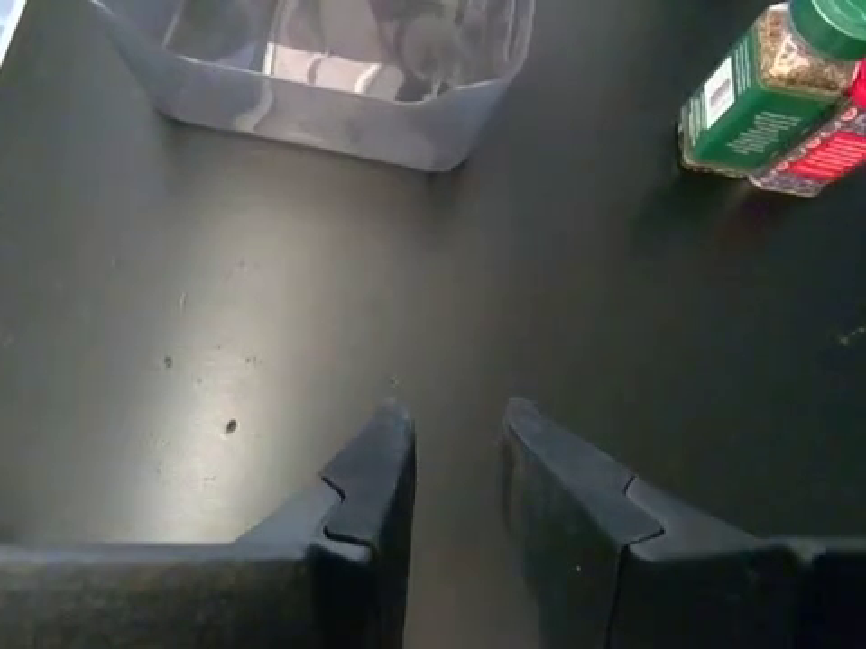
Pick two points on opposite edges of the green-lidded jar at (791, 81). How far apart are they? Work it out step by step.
Physical span ~ 5.6 cm
Endpoints: (742, 38), (826, 112)
Span in the image = sqrt((826 - 742)**2 + (112 - 38)**2) = 112 px
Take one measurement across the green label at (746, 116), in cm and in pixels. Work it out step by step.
Physical span ~ 5.8 cm
Endpoints: (707, 81), (785, 151)
Span in the image = sqrt((785 - 707)**2 + (151 - 81)**2) = 105 px
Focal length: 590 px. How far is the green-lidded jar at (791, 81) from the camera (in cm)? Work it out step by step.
Depth = focal length * physical span / span in the image = 590 * 5.6 / 112 = 29.5 cm
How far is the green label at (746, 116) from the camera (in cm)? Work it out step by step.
Depth = focal length * physical span / span in the image = 590 * 5.8 / 105 = 32.6 cm
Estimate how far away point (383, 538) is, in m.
0.06
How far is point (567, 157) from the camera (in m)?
0.35
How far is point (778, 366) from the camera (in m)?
0.33
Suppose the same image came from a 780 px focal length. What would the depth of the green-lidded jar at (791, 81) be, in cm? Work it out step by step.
Depth = focal length * physical span / span in the image = 780 * 5.6 / 112 = 39.0 cm
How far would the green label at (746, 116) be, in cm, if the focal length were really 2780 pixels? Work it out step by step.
Depth = focal length * physical span / span in the image = 2780 * 5.8 / 105 = 153.6 cm
